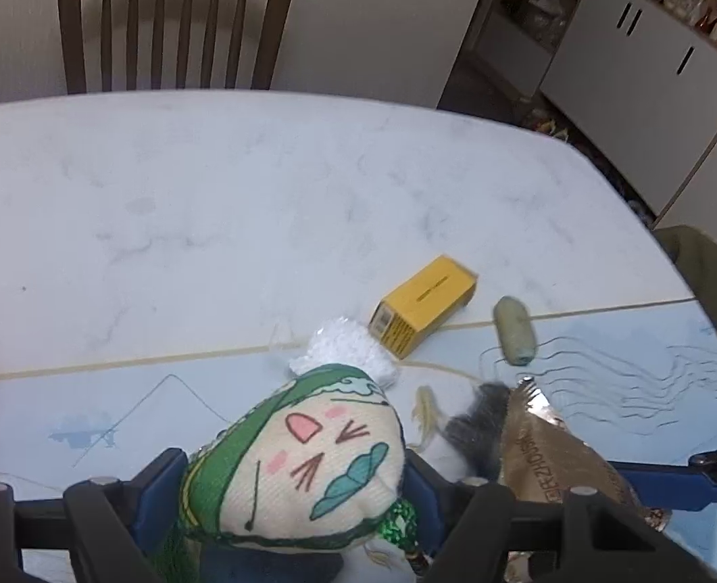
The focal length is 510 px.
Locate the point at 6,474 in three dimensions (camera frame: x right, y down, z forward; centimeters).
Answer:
(-17.2, 8.7, 19.1)

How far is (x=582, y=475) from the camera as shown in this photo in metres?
0.156

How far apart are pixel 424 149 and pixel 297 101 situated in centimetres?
13.5

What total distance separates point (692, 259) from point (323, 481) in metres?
0.645

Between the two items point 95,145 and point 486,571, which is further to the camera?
point 95,145

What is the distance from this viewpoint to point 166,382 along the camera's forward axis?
253 mm

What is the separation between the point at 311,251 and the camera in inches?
13.70

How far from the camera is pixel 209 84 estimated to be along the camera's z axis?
975 mm

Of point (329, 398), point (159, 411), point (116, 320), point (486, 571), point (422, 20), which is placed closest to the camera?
point (486, 571)

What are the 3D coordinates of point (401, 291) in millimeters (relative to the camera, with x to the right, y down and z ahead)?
(26, 0, 303)

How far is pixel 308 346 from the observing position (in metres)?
0.279

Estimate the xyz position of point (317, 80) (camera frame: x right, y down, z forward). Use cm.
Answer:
(-9.1, -53.1, 119.0)

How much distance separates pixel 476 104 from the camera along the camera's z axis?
2440 millimetres

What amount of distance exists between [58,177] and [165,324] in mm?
167

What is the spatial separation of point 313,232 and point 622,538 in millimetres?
309

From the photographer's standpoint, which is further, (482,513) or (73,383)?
(73,383)

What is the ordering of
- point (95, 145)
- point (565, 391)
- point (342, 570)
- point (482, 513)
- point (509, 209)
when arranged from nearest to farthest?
point (482, 513)
point (342, 570)
point (565, 391)
point (95, 145)
point (509, 209)

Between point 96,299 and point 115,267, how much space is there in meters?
0.028

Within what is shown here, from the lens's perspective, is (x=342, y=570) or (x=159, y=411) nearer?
(x=342, y=570)

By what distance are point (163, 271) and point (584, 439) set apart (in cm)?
30.2

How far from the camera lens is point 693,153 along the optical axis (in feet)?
5.524

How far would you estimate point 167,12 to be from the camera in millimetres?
845

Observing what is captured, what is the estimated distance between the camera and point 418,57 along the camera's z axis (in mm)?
1229
